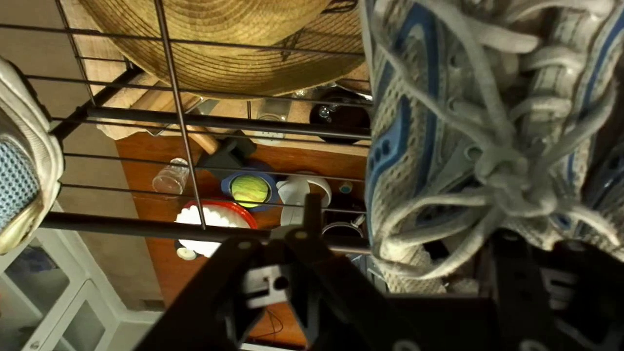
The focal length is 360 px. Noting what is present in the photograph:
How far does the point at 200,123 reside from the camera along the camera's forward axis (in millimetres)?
428

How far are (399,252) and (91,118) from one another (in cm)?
42.4

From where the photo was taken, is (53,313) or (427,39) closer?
(427,39)

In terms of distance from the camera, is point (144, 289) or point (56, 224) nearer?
point (56, 224)

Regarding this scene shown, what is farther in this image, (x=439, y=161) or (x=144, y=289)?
(x=144, y=289)

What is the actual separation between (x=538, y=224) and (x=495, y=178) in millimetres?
24

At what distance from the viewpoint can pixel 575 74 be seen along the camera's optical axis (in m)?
0.126

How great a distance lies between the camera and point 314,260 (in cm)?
10.4

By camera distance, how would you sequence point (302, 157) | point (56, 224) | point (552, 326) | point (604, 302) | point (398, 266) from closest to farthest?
point (552, 326)
point (604, 302)
point (398, 266)
point (56, 224)
point (302, 157)

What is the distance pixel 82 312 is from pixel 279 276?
254.0cm

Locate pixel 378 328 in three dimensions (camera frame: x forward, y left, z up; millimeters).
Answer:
(74, -13, -31)

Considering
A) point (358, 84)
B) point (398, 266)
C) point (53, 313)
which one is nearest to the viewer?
point (398, 266)

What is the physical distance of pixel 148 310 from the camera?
8.141ft

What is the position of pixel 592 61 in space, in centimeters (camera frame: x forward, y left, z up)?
(12.5, -9.6, 4.0)

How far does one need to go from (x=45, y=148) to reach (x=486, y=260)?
25.8 centimetres

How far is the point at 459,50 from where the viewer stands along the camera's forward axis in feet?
0.413

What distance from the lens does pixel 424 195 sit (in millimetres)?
142

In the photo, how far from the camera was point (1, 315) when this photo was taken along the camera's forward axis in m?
1.810

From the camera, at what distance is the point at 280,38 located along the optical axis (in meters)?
0.259

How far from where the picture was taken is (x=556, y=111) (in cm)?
12.5

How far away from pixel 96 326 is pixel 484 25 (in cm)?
274.1

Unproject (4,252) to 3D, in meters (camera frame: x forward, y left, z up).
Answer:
(0.244, 0.212, -0.051)
